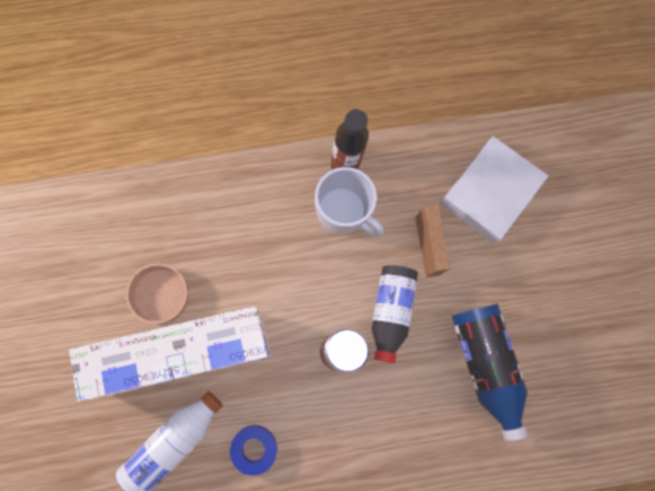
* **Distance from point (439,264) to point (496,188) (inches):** 6.3 inches
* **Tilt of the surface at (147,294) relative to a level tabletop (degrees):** 0 degrees
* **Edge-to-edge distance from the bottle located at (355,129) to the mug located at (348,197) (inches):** 0.5 inches
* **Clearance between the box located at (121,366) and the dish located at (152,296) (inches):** 0.7 inches
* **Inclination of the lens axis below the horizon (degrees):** 76 degrees
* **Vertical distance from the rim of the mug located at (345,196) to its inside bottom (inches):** 2.4 inches
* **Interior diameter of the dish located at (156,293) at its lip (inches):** 3.2 inches
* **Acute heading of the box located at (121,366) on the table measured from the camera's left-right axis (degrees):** 14 degrees
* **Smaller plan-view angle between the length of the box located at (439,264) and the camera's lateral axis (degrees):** 81 degrees
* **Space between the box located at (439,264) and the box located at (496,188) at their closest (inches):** 1.1 inches
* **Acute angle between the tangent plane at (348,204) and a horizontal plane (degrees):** 0 degrees
